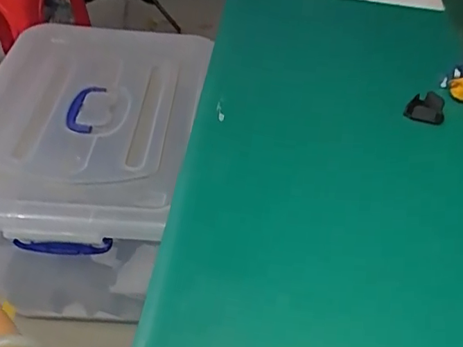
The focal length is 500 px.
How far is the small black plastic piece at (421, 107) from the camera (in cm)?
52.3
